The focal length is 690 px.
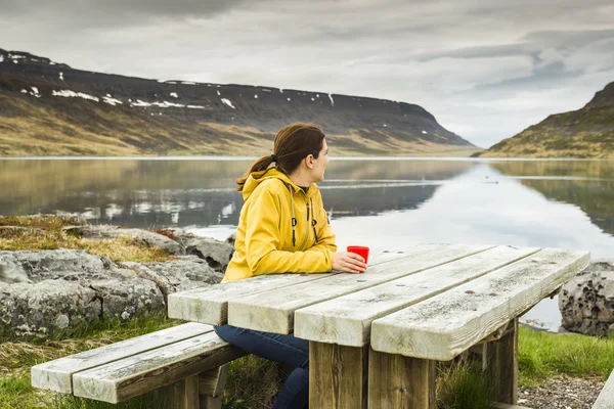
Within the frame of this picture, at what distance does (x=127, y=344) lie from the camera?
343 cm

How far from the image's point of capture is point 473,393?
13.8ft

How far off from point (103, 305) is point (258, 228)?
7.61 feet

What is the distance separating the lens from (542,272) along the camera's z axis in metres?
3.79

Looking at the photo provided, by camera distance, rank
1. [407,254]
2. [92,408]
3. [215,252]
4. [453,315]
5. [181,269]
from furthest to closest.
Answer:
[215,252] → [181,269] → [407,254] → [92,408] → [453,315]

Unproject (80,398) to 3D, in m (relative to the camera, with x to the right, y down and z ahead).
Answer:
(-1.14, 0.97, 3.46)

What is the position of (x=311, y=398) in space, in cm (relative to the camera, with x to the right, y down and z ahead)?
(2, 83, 295)

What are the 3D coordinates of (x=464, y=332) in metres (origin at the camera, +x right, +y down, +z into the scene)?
(0.56, 0.46, 2.47)

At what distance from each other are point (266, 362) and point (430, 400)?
178cm

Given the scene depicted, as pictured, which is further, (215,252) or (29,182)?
(29,182)

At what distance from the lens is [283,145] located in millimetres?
3803

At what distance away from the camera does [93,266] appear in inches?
243

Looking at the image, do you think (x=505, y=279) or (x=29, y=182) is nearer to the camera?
(x=505, y=279)

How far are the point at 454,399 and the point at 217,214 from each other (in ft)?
61.5

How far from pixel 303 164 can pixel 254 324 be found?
1.23 metres

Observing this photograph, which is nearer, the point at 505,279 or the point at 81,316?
the point at 505,279

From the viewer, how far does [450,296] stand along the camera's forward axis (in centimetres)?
302

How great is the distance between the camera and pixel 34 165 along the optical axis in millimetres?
75562

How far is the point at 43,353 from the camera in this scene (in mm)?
4766

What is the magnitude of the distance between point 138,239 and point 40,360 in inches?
188

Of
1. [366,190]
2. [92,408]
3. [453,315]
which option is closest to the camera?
[453,315]

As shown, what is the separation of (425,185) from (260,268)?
3771 centimetres

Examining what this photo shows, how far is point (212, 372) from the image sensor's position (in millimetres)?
3479
